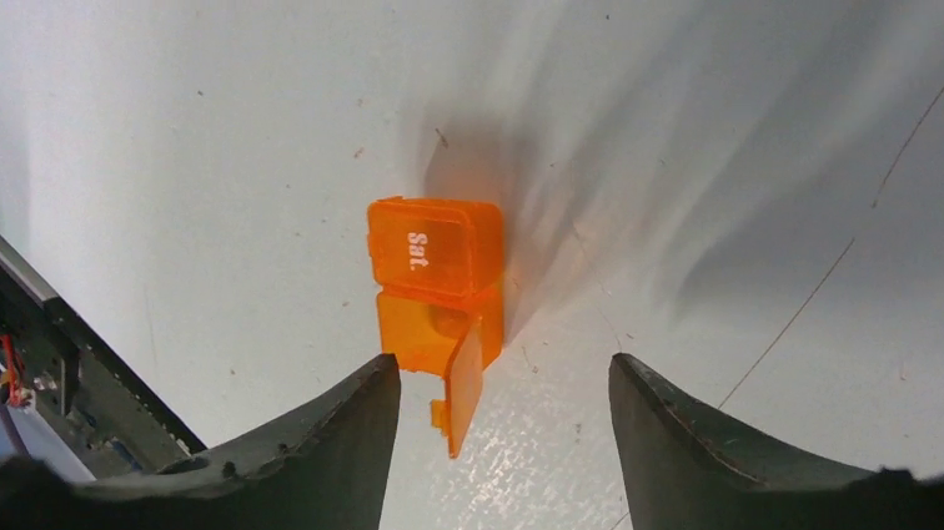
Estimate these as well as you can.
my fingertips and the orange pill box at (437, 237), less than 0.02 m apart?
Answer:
no
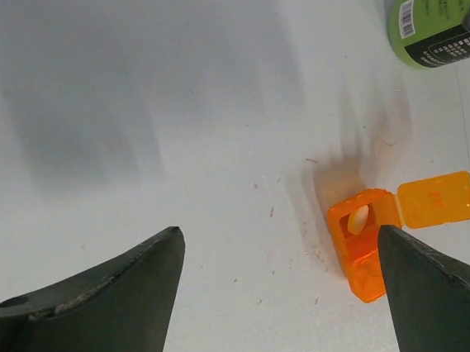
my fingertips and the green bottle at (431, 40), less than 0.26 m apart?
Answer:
yes
